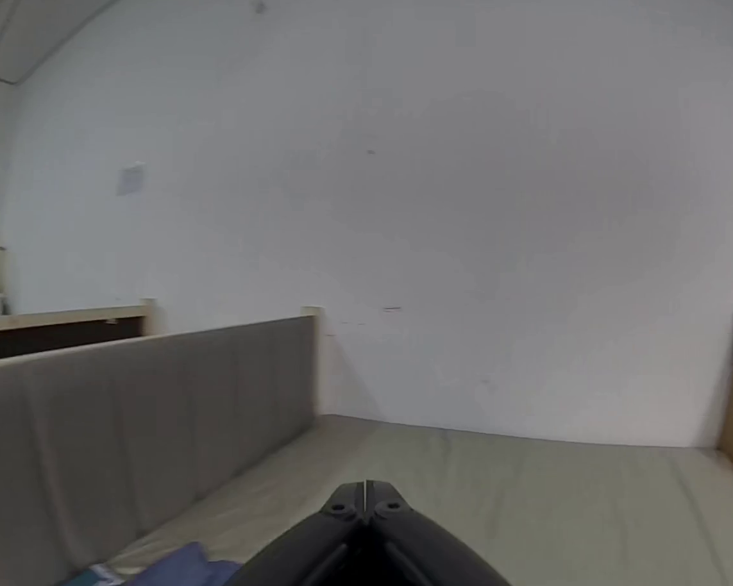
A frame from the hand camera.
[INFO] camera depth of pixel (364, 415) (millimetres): 1237
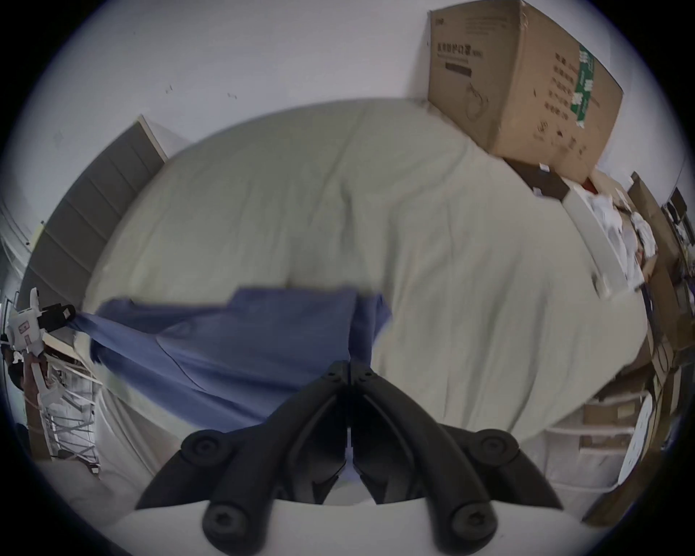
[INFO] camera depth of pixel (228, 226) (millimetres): 333
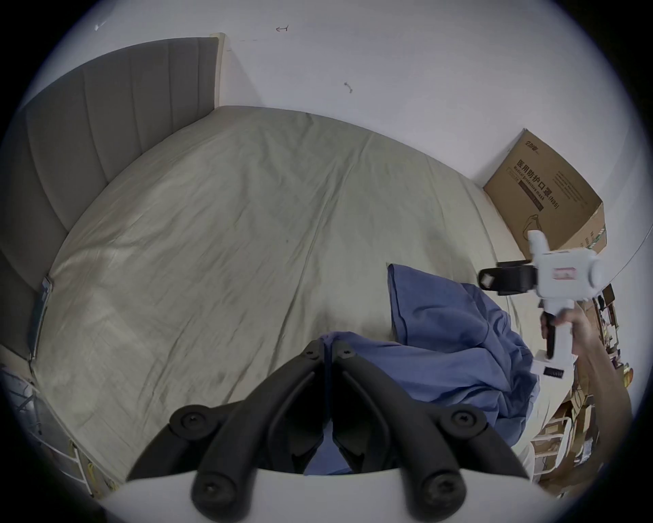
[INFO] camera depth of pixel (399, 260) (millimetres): 307
